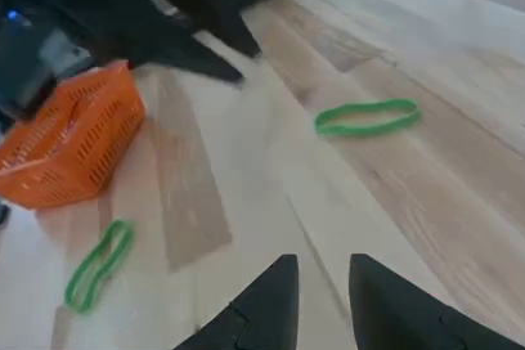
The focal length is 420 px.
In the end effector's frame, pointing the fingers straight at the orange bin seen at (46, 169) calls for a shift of 20.1 cm to the left and 3.8 cm down.
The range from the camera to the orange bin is 33.2 cm.
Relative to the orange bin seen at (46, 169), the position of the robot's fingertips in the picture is lower.
